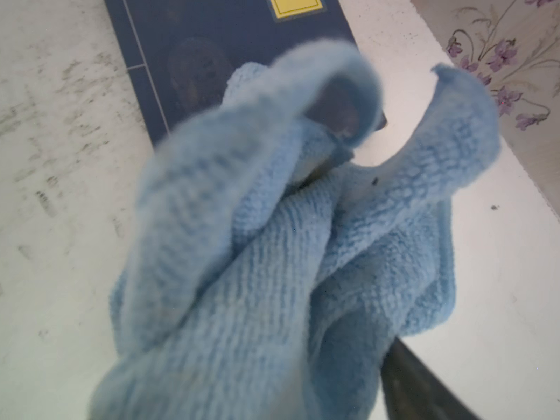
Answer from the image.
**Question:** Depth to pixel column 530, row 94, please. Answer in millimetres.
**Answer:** 210 mm.

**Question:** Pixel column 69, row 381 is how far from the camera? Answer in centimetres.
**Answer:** 10.8 cm.

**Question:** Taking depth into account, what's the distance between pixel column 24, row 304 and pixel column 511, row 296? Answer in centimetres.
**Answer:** 28.2 cm.

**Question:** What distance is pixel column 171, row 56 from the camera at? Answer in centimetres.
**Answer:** 12.5 cm.

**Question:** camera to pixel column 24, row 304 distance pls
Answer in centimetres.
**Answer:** 10.8 cm.

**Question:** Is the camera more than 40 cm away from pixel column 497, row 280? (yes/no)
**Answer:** No.

